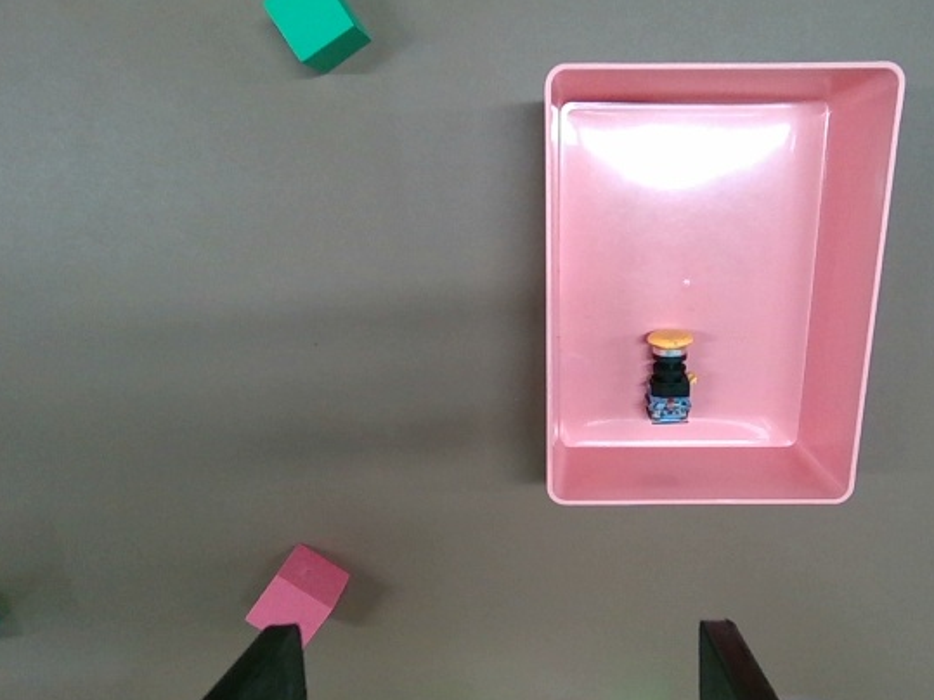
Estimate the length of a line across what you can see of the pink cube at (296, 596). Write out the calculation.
True size ~ 5.8 cm
Edges: (273, 580), (326, 616)
Size in pixels = sqrt((326 - 273)**2 + (616 - 580)**2) = 64 px
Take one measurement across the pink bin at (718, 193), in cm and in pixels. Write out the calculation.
True size ~ 25.8 cm
Edges: (549, 284), (878, 282)
Size in pixels = sqrt((878 - 549)**2 + (284 - 282)**2) = 329 px
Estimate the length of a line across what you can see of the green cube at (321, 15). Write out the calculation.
True size ~ 5.1 cm
Edges: (287, 39), (344, 0)
Size in pixels = sqrt((344 - 287)**2 + (39 - 0)**2) = 69 px
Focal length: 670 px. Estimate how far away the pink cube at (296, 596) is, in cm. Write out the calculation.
Distance = focal length * true size / size in pixels = 670 * 5.8 / 64 = 60.7 cm
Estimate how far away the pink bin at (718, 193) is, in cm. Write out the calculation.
Distance = focal length * true size / size in pixels = 670 * 25.8 / 329 = 52.5 cm
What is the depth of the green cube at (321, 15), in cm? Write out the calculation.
Distance = focal length * true size / size in pixels = 670 * 5.1 / 69 = 49.5 cm
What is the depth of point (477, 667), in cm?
69.3
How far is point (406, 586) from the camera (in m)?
0.667
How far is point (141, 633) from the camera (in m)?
0.687
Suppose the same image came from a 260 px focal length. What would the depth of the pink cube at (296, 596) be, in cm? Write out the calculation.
Distance = focal length * true size / size in pixels = 260 * 5.8 / 64 = 23.6 cm
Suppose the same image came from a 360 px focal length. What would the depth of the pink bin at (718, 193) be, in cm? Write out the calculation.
Distance = focal length * true size / size in pixels = 360 * 25.8 / 329 = 28.2 cm
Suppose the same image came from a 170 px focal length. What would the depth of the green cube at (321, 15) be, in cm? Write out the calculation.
Distance = focal length * true size / size in pixels = 170 * 5.1 / 69 = 12.6 cm
